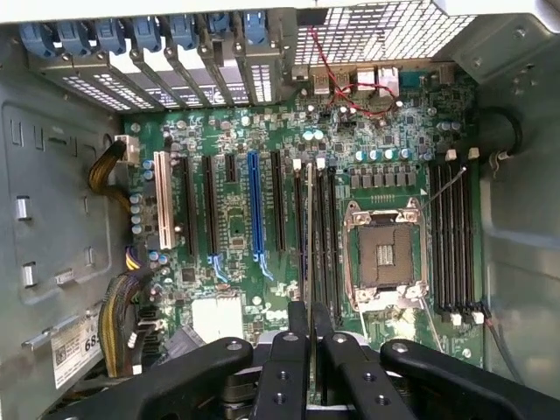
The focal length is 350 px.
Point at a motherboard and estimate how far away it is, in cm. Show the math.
Pixel: (267, 207)
Edges: (132, 231), (479, 217)
Span in the image = sqrt((479 - 132)^2 + (231 - 217)^2) = 347 px
Real span: about 31.7 cm
Distance from the camera = focal length * real span / span in the image = 350 * 31.7 / 347 = 32.0 cm
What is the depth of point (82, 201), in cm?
25.1
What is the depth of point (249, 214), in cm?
31.4
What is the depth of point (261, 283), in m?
0.316
